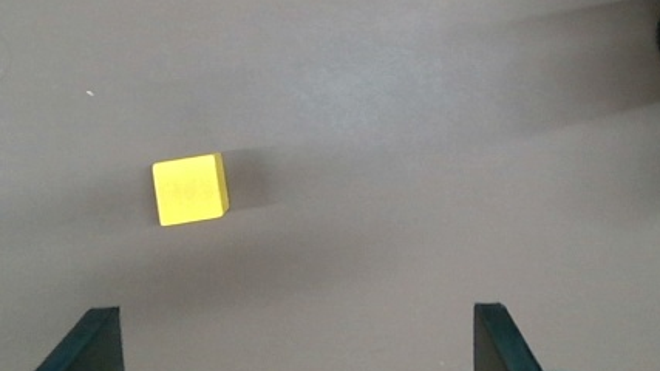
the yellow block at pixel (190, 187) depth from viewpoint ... 46.8 cm
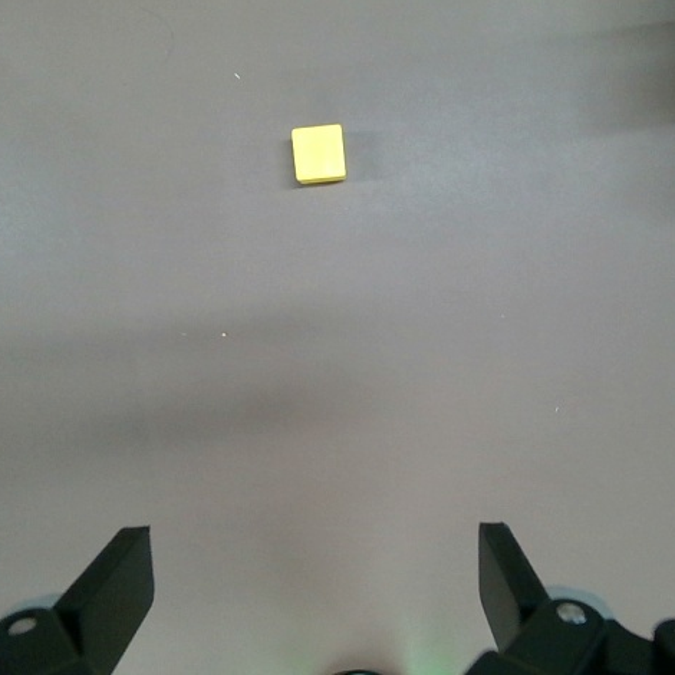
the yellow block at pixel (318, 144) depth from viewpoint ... 54.7 cm
